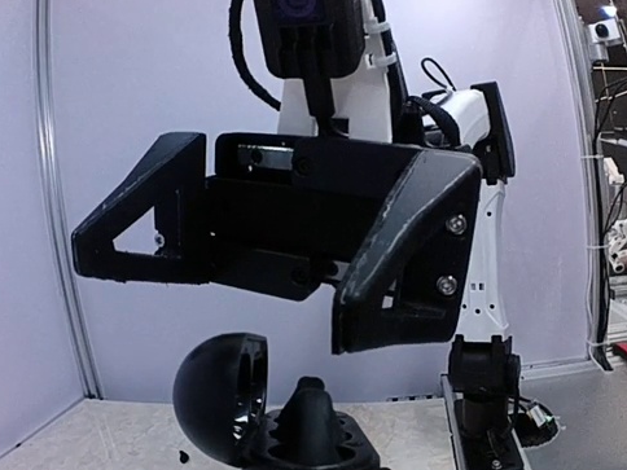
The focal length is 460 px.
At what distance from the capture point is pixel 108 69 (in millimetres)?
817

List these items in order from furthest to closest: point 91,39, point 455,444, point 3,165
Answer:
point 91,39, point 3,165, point 455,444

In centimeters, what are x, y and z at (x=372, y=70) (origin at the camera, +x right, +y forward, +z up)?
(2.4, 17.5, 6.6)

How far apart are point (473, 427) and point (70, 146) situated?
35.24 inches

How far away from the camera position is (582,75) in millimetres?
650

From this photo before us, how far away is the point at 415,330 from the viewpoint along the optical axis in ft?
0.508

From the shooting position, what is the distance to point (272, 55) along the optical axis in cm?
16.1

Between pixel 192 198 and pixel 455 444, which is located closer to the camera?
pixel 192 198

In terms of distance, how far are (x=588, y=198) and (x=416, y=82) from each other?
352 millimetres

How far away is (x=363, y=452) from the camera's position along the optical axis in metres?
0.068

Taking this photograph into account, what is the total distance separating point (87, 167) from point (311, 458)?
3.038ft

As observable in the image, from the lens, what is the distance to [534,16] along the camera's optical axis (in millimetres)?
672

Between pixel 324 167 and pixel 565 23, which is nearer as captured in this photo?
pixel 324 167

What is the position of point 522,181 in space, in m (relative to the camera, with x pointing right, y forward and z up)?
(0.350, 0.711, 0.092)

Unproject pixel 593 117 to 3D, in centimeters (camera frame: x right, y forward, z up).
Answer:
(46.7, 65.0, 20.2)

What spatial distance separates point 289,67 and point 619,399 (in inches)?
26.84

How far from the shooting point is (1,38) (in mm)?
717

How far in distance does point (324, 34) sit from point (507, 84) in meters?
0.660

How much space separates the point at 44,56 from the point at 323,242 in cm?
95.8

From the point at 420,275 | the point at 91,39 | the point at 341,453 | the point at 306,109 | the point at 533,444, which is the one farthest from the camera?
the point at 91,39

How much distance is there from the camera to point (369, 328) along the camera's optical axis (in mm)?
121

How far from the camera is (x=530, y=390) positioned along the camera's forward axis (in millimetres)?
650

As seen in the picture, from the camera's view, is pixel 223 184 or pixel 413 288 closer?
pixel 413 288
